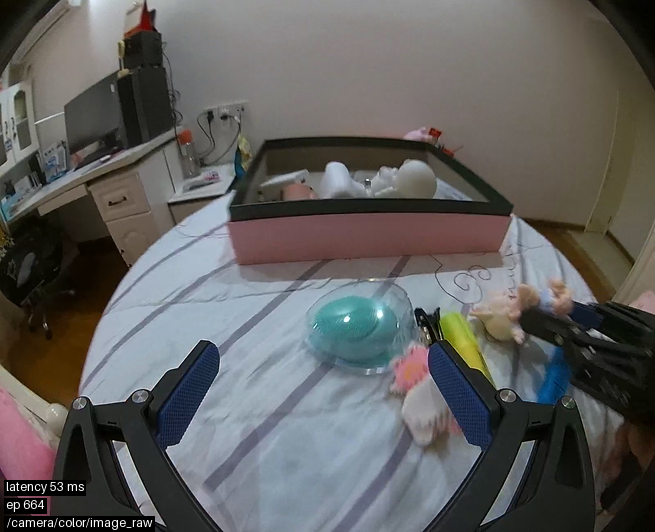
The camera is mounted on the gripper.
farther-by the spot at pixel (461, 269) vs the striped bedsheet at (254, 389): 78mm
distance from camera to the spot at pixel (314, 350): 156mm
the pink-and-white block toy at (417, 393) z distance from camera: 108mm
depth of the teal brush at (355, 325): 142mm
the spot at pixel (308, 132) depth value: 1182mm
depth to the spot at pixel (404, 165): 230mm
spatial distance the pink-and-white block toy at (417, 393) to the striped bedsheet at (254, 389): 92mm
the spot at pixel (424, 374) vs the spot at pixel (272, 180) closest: The spot at pixel (424, 374)
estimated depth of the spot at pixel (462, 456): 96mm
